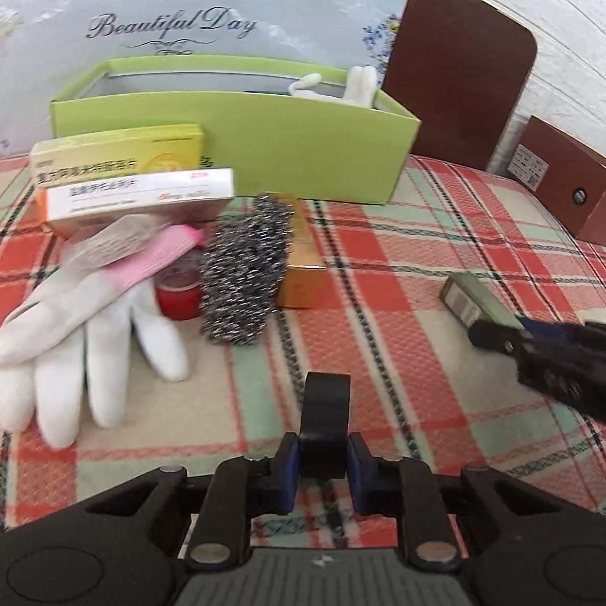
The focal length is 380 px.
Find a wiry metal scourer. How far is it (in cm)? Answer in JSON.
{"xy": [245, 254], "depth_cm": 17.9}
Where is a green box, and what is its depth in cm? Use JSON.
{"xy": [303, 147], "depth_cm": 26.2}
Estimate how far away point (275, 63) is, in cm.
31.7
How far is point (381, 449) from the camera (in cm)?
18.6
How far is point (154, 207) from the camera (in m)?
0.187
